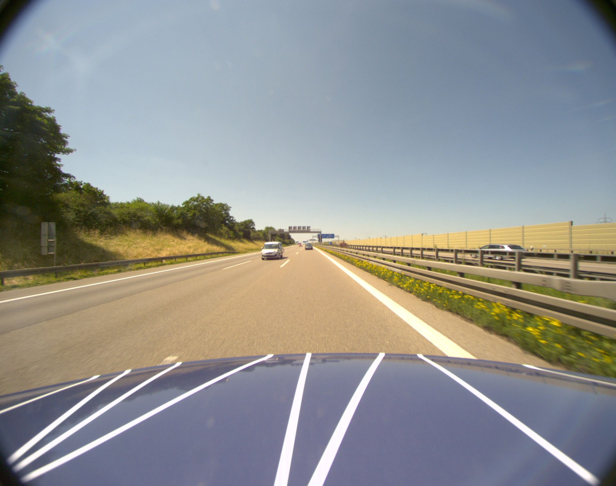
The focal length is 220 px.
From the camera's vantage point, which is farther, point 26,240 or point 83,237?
point 83,237

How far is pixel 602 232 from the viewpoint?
67.5 feet

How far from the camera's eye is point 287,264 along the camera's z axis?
16.7 metres

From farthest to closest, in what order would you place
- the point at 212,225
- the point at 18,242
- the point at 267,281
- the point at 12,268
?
the point at 212,225 > the point at 18,242 > the point at 12,268 > the point at 267,281

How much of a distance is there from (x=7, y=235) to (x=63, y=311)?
1697 cm

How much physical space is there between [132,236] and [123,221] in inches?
127

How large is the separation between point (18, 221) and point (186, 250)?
14.1 m

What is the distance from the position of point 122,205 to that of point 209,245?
44.3 ft

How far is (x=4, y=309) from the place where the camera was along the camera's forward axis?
6.48 metres

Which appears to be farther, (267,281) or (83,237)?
(83,237)

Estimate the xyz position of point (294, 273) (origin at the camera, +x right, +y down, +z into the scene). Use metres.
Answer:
(-0.81, 1.55, 12.03)

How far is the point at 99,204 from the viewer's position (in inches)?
993

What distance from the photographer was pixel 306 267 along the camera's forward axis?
14.4 m

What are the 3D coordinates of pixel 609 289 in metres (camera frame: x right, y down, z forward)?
(6.04, 0.89, 4.35)

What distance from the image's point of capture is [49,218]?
1730cm

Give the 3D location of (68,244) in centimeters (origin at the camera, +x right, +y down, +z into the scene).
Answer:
(-1954, -9, 1753)

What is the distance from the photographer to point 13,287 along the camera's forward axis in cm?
976

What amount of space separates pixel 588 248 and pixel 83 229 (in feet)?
165

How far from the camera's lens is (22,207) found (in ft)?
53.9

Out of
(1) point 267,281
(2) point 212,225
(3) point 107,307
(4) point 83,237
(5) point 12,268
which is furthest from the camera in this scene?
(2) point 212,225

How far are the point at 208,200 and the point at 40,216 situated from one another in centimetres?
2526

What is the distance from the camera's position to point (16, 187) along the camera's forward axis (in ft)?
49.7

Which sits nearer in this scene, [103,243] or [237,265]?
[237,265]
